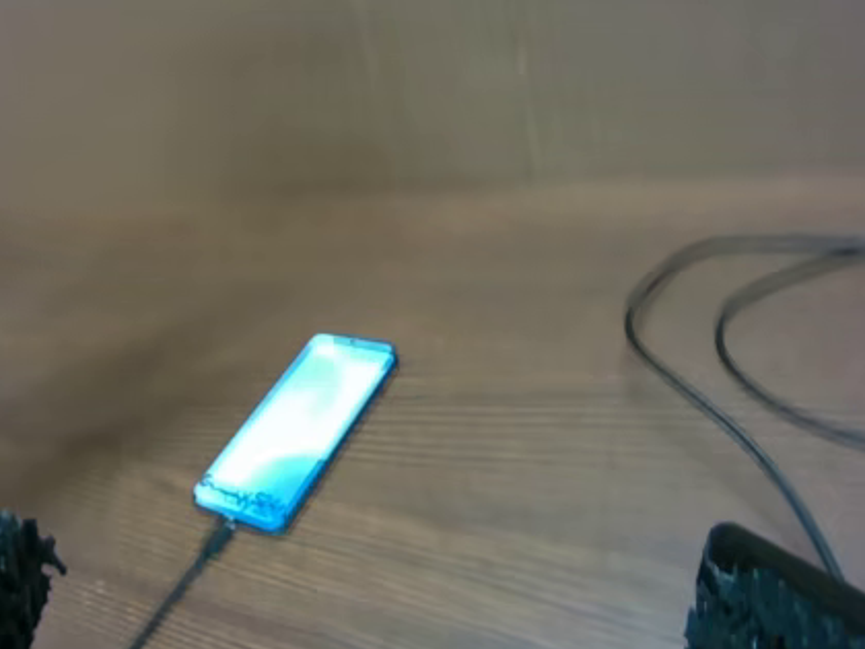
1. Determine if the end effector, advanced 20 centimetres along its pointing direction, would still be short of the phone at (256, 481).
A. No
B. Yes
B
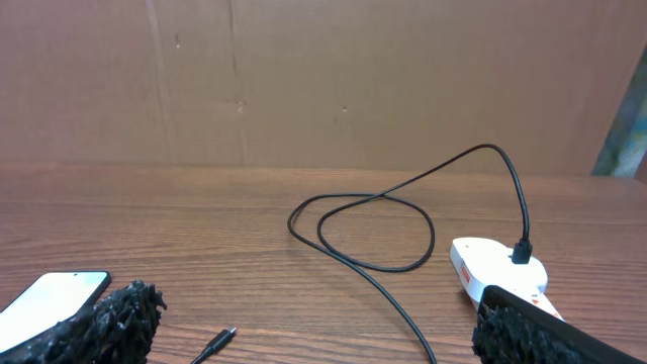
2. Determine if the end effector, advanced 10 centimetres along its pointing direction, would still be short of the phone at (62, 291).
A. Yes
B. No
A
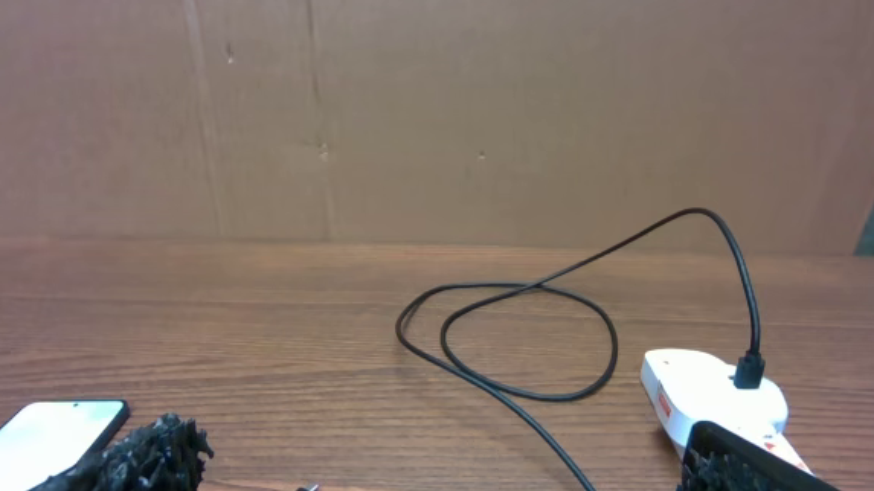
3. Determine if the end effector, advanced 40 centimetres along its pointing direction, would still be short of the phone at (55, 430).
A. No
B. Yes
A
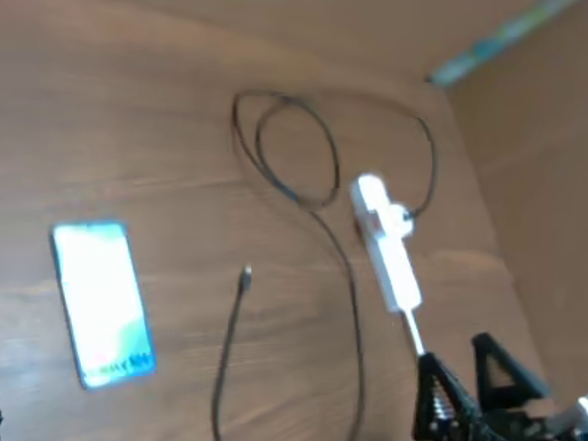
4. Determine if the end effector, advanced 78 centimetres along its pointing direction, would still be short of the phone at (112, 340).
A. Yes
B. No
B
